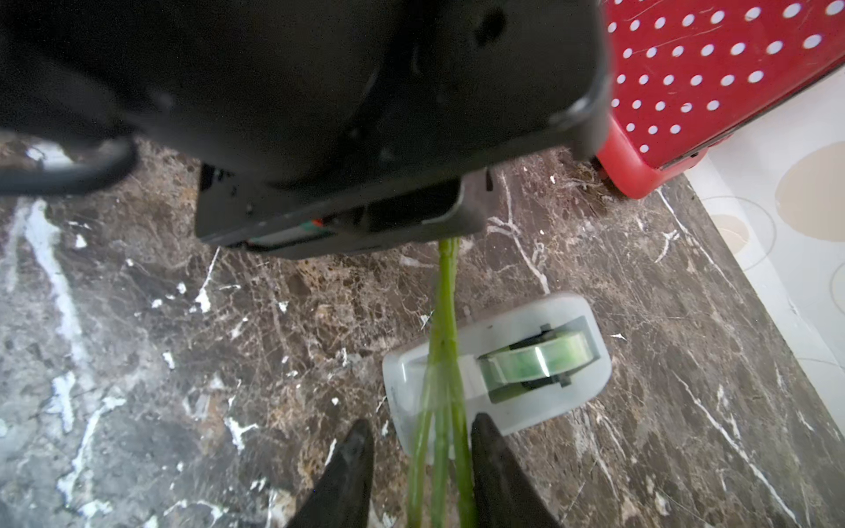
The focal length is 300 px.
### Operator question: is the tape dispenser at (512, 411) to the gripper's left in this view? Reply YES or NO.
NO

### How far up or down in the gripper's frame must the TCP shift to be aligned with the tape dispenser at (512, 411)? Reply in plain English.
The TCP, moving up or down in the gripper frame to center on the tape dispenser at (512, 411), needs to go 3.9cm down.

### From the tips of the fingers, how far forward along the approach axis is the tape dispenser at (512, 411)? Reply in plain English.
Moving straight along its axis, the tool tip reaches the level of the tape dispenser at (512, 411) after 3.8cm.

